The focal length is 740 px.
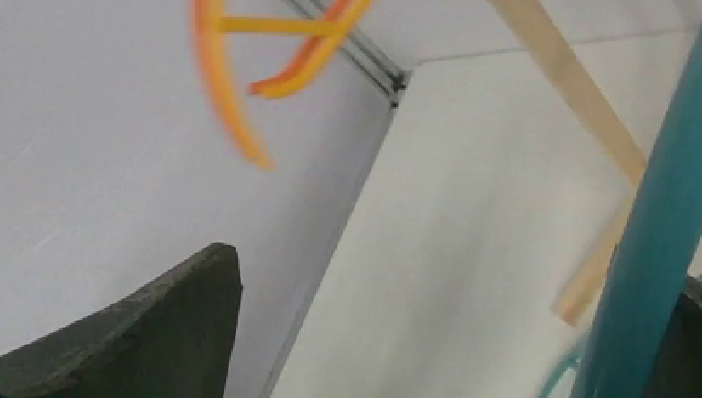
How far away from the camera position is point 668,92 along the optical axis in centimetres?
67.3

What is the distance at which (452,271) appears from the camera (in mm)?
743

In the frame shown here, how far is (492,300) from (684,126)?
0.619 m

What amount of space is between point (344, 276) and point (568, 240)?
0.926 ft

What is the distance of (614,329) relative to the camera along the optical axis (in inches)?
3.89

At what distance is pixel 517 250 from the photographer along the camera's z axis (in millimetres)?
698

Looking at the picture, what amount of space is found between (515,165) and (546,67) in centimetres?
26.1

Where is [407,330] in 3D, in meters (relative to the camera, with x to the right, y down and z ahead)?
(0.059, 0.132, 0.742)

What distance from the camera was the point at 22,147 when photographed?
2.390 ft

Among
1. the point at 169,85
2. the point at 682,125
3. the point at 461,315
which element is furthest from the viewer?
the point at 169,85

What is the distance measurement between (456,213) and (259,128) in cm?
27.2

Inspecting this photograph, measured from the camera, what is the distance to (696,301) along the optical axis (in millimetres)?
104

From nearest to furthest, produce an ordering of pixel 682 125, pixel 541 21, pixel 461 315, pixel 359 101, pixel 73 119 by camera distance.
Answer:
1. pixel 682 125
2. pixel 541 21
3. pixel 461 315
4. pixel 73 119
5. pixel 359 101

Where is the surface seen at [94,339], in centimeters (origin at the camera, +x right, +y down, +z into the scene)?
(-3.2, 1.8, 9.8)

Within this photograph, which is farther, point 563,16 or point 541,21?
point 563,16

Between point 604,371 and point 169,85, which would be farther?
point 169,85

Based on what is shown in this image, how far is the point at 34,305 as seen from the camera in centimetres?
74.4

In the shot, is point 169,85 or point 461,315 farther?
point 169,85

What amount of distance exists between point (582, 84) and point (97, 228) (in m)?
0.509

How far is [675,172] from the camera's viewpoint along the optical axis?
8.9 cm

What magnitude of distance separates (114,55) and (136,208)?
6.33 inches

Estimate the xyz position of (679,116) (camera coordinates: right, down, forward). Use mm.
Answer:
(41, -10, 88)

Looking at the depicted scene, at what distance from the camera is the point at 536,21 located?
0.482 metres
